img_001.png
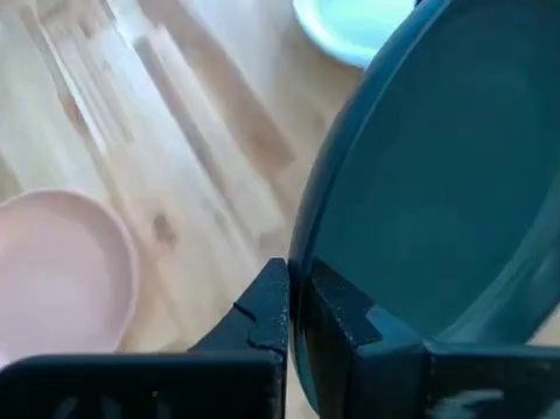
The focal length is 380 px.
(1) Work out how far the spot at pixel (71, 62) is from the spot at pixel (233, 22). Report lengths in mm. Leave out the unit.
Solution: 198
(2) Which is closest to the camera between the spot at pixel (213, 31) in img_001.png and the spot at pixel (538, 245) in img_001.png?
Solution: spot at pixel (538, 245) in img_001.png
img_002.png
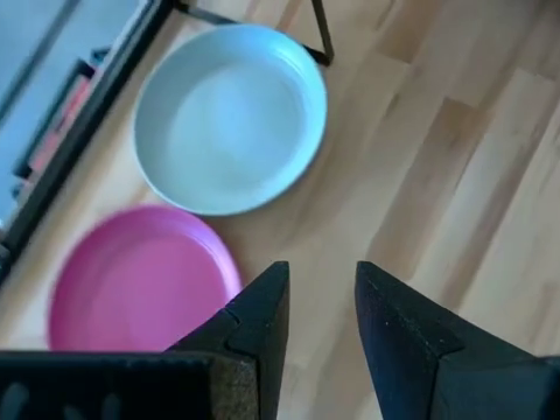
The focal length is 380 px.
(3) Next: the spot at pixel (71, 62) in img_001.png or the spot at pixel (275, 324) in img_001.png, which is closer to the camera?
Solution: spot at pixel (275, 324) in img_001.png
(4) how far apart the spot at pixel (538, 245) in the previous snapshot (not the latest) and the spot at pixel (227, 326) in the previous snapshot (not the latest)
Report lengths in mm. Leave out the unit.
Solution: 191
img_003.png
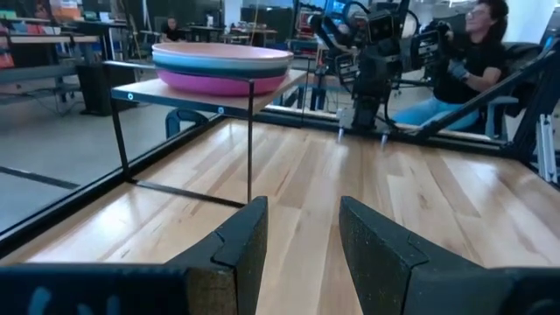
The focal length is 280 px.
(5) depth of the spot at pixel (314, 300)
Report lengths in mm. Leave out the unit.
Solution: 272
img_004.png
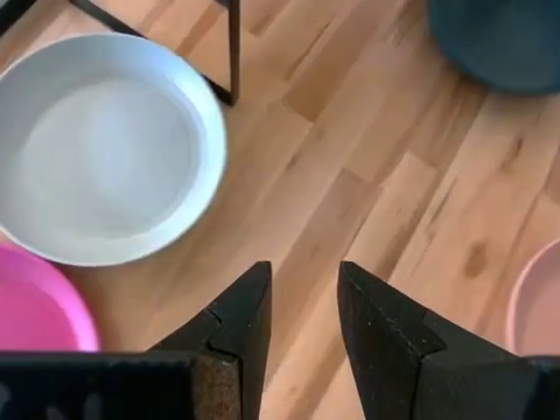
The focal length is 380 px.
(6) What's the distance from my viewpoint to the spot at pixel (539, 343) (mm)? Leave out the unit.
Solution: 341
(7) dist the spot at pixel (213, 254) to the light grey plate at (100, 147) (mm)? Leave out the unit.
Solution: 134
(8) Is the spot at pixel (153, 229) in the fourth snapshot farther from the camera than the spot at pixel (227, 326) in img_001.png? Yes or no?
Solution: yes
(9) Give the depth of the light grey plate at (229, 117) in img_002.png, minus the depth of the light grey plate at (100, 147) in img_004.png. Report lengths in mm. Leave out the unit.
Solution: 68
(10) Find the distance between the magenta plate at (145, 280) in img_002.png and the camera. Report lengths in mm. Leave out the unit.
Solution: 371
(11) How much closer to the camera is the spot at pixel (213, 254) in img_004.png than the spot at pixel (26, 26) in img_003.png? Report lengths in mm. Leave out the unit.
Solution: 2614
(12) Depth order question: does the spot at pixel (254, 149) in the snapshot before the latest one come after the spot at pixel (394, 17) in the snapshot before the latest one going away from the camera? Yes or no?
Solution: yes
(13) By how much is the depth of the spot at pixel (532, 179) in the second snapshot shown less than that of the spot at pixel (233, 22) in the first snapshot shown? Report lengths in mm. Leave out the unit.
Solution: 120
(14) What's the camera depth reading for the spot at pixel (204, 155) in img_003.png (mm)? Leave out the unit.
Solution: 554
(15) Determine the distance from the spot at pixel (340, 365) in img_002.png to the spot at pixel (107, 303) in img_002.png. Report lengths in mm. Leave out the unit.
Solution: 231
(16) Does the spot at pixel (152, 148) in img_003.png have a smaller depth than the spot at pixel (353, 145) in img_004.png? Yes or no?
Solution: no
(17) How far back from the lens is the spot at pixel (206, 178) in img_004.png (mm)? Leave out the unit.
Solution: 314
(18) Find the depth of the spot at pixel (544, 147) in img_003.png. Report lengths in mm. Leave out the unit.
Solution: 594
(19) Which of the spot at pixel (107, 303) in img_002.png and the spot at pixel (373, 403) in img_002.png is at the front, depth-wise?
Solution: spot at pixel (373, 403) in img_002.png
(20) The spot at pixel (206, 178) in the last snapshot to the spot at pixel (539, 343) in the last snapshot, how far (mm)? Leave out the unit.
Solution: 331
